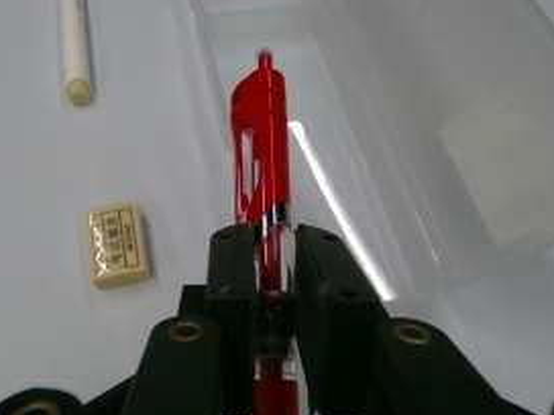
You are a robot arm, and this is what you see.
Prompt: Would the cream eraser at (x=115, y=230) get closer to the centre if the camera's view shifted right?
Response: no

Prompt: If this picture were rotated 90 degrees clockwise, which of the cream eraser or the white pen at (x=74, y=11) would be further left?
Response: the cream eraser

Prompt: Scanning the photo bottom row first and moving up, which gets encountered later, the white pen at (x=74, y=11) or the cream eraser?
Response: the white pen

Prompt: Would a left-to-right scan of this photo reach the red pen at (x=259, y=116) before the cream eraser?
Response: no

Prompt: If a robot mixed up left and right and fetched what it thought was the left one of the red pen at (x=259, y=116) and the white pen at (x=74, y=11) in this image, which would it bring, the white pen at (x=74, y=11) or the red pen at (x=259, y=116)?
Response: the red pen

